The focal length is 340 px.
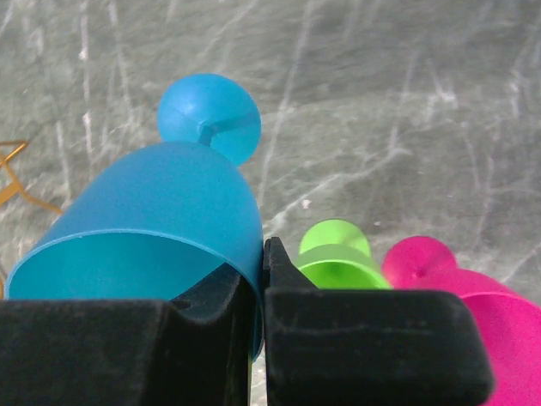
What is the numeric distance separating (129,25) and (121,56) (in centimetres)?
3.4

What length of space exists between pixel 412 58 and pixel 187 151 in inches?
11.11

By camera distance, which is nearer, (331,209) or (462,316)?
(462,316)

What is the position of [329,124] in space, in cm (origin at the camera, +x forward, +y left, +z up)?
(34.4, -6.0, 8.0)

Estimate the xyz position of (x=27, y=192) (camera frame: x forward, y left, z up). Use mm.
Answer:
(424, 304, 13)

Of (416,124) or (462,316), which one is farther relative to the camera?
(416,124)

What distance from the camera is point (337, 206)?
353mm

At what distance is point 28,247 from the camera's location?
43.4 centimetres

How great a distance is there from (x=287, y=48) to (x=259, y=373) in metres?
0.339

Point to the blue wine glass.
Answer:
[168, 212]

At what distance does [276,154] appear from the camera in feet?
1.176

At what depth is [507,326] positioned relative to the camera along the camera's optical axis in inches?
8.28

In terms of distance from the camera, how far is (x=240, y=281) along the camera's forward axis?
0.095 m

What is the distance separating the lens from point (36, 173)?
41.8 centimetres

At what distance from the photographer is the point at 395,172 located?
0.338 metres

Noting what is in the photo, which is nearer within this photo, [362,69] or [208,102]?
[208,102]

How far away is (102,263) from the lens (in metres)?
0.138

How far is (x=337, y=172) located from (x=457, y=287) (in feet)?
0.580
